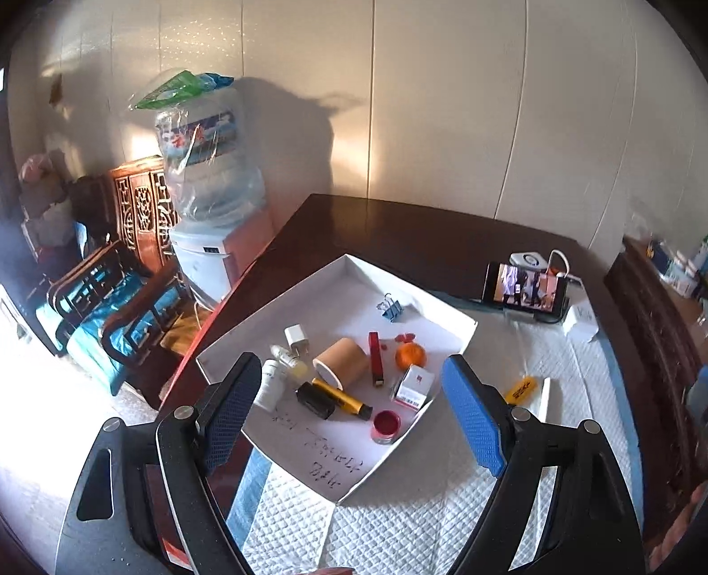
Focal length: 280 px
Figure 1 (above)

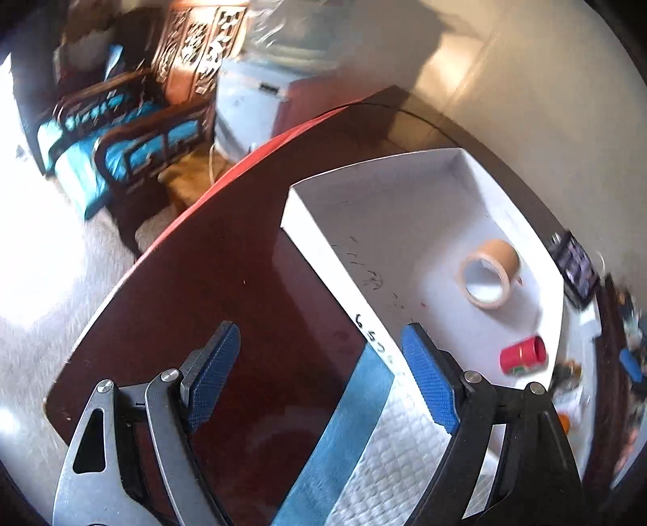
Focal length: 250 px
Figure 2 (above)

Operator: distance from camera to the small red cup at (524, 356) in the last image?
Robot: about 0.141 m
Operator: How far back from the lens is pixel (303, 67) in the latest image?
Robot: about 0.461 m
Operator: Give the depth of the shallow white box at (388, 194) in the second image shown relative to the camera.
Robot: about 0.234 m
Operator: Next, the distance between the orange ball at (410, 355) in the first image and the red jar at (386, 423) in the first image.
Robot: about 0.099 m
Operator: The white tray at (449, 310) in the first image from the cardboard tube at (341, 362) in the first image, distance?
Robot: about 0.180 m
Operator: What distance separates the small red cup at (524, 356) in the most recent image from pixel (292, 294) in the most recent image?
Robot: about 0.191 m
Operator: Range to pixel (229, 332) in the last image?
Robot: about 0.097 m
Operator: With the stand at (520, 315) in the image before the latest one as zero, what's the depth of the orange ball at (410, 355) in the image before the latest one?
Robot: about -0.077 m
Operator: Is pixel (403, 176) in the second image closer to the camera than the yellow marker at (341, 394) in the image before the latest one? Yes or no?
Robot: yes
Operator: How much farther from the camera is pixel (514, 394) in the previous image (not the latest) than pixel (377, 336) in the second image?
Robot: 0.164 m
